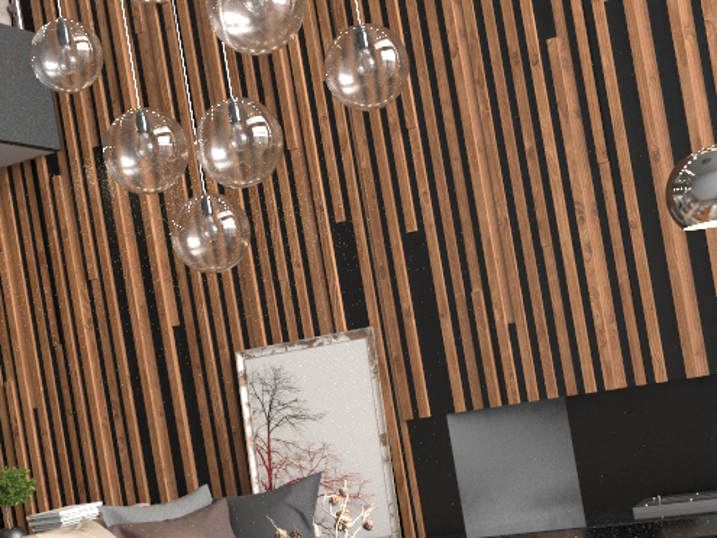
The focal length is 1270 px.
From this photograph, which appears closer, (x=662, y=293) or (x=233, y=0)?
(x=233, y=0)

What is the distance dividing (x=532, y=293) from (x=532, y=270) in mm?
100

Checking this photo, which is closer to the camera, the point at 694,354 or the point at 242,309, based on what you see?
the point at 694,354

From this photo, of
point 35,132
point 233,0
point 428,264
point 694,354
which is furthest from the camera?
point 35,132

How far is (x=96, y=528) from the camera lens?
16.9ft

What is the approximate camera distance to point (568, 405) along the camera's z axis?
235 inches

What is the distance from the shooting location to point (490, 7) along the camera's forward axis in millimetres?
5682

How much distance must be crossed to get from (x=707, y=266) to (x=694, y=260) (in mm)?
57

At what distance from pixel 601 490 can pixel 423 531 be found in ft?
2.81

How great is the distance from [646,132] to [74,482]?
334 cm

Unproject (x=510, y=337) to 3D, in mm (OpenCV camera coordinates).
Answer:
(666, 304, 5625)

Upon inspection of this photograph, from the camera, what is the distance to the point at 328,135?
5963mm

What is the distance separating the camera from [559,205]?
5530mm

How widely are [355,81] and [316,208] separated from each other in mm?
2445

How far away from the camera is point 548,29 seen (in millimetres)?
5594

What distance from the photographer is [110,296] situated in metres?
6.40

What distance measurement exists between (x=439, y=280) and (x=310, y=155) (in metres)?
0.86

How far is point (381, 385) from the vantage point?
5.83 metres

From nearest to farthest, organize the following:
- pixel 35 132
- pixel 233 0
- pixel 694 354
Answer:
pixel 233 0 < pixel 694 354 < pixel 35 132

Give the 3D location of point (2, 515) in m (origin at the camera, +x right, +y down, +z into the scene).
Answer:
(-1.93, 1.33, 6.69)

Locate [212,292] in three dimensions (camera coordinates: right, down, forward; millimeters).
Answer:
(-716, 115, 6181)

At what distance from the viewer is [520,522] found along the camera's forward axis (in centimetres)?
576
